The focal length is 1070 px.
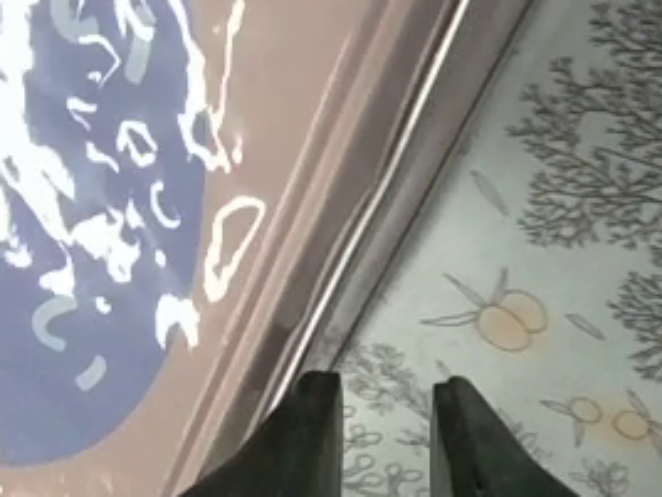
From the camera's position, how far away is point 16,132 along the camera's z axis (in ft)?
0.454

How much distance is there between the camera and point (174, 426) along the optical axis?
153 millimetres

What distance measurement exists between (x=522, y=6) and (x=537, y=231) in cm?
4.0

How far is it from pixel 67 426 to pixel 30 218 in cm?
3.6

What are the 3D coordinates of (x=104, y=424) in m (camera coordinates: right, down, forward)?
(-0.033, 0.026, 0.159)

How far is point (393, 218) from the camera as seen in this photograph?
0.197 metres

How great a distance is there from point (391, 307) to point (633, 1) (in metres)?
0.078

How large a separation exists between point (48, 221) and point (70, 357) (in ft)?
0.073

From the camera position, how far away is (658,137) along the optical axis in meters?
0.165

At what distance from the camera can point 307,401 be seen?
0.130 m

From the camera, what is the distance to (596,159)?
17.2 centimetres

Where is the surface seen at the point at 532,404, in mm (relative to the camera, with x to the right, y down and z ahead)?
(39, 30, 205)

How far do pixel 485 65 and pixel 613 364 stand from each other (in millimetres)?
61

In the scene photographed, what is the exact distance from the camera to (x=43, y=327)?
15.4 cm

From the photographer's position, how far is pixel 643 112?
0.164 m

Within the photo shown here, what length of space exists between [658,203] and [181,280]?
3.15 inches

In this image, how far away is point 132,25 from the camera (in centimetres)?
12.4

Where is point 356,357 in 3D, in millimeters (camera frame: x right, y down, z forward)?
(6, 22, 219)
